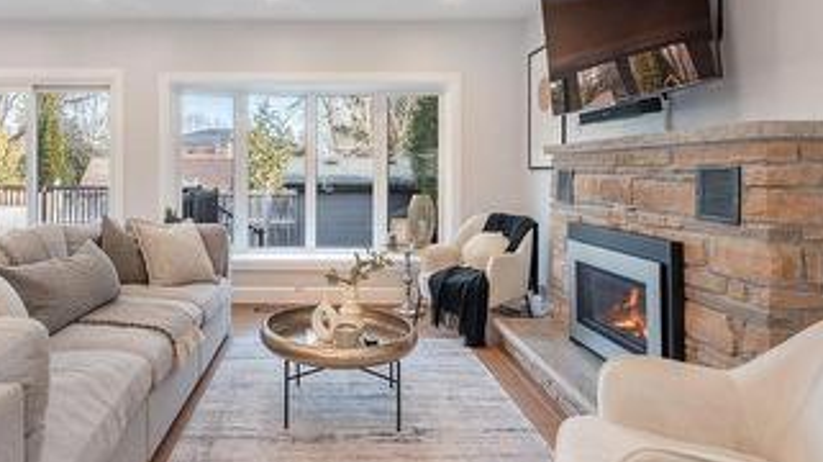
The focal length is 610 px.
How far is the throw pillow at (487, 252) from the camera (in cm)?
461.7
